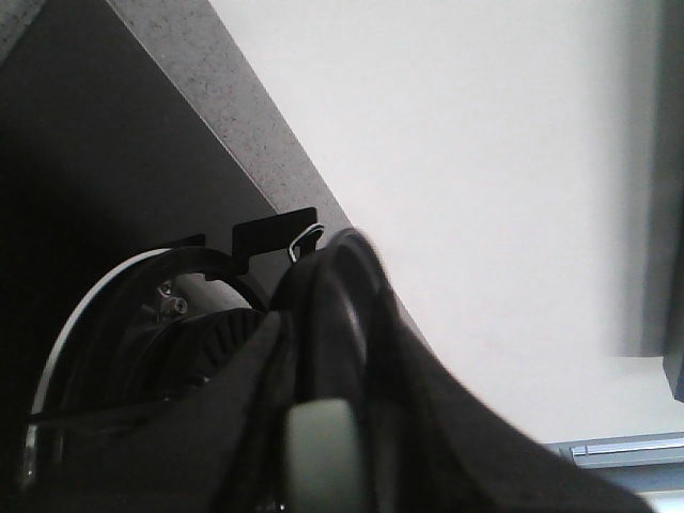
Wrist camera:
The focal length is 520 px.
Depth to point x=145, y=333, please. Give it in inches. Approximately 8.5 inches.
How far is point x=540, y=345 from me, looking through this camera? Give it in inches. 29.7 inches, roughly.
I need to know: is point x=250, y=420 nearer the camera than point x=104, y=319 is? Yes
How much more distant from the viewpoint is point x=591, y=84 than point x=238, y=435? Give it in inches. It's 12.9 inches deeper.
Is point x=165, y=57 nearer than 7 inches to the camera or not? No
